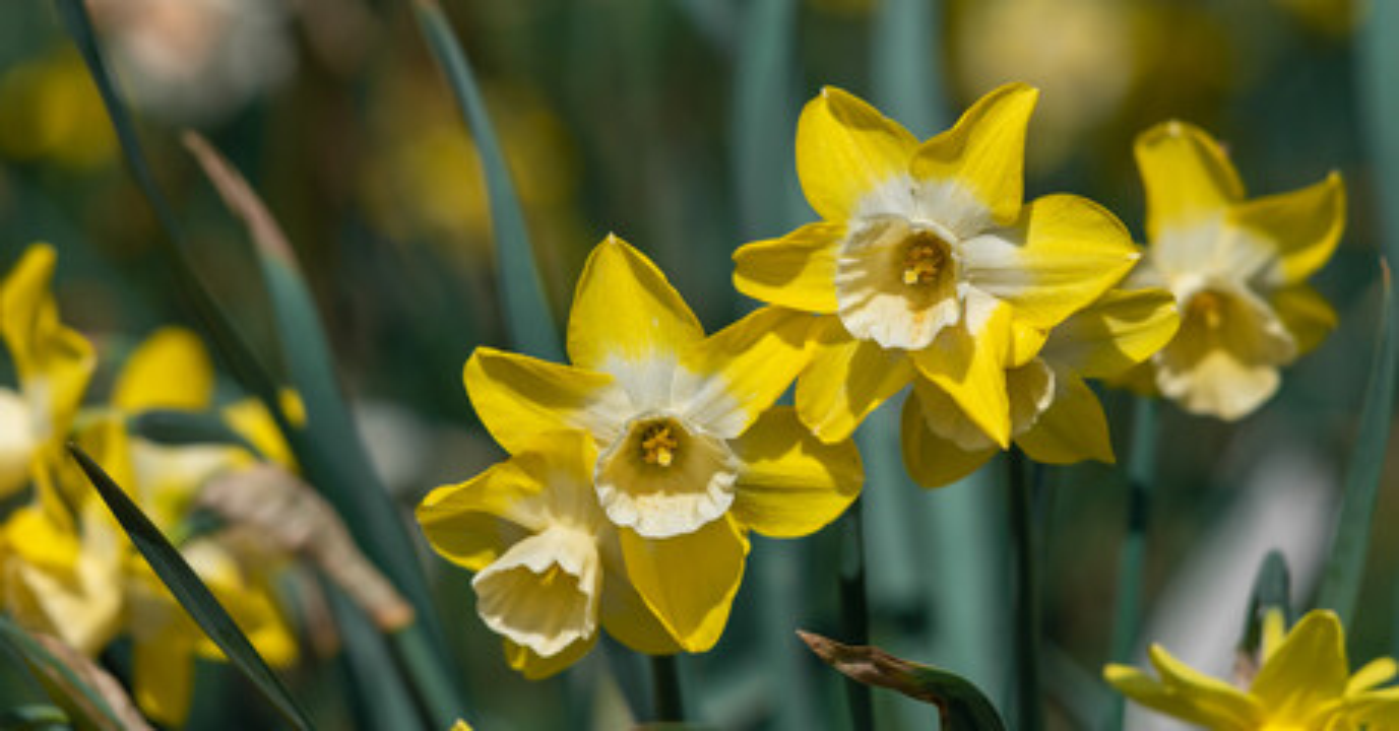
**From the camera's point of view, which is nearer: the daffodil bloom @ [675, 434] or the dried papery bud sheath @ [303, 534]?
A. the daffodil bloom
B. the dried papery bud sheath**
A.

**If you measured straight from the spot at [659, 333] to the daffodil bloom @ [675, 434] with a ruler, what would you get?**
2.0 centimeters

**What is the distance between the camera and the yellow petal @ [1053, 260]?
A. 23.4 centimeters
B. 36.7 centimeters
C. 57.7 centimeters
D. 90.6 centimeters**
B.

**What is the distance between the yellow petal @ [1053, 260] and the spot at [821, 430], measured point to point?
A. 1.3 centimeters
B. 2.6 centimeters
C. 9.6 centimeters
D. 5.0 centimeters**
D.

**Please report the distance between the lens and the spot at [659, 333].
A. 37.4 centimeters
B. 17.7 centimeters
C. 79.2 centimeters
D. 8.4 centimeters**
A.

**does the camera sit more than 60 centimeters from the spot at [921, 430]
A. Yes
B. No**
B.

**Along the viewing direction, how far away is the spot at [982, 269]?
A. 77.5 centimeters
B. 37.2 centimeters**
B.

